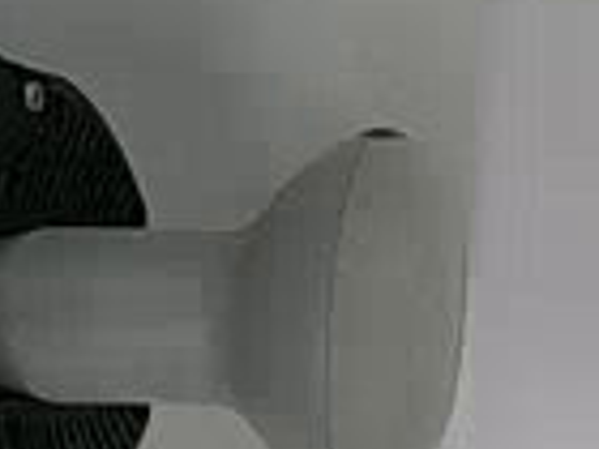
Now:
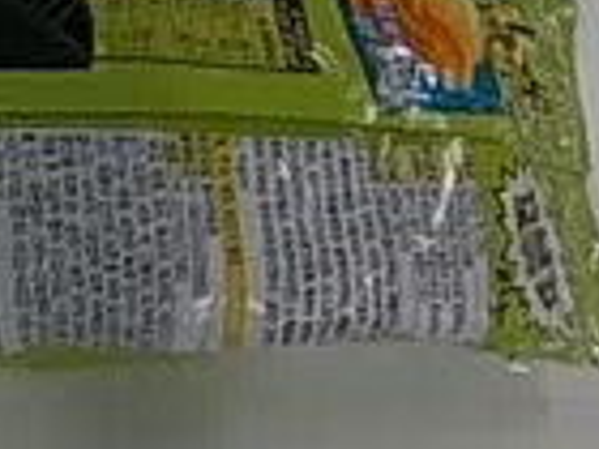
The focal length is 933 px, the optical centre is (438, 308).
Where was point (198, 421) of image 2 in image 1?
out of view
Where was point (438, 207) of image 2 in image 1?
out of view
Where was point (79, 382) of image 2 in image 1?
out of view
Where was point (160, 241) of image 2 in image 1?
out of view
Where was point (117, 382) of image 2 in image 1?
out of view
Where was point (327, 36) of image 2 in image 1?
out of view
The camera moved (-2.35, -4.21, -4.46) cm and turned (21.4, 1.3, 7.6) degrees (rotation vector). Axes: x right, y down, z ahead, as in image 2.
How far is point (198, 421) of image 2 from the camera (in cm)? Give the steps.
In image 1: out of view, so can't triangulate
Estimated depth ≈ 26.6 cm
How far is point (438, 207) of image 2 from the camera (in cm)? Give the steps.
In image 1: out of view, so can't triangulate
Estimated depth ≈ 26.2 cm
